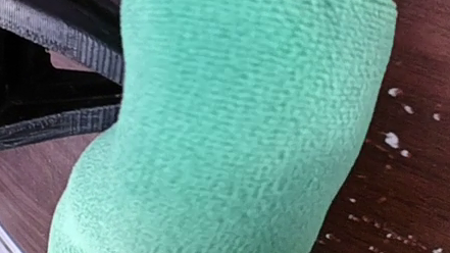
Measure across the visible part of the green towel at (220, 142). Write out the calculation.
Real span ≈ 5.6 cm
Endpoints: (120, 114), (344, 178)
Apparent span = sqrt((344 - 120)^2 + (178 - 114)^2) = 233 px
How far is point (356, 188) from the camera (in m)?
0.11
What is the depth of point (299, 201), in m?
0.07
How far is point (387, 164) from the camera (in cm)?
10.2
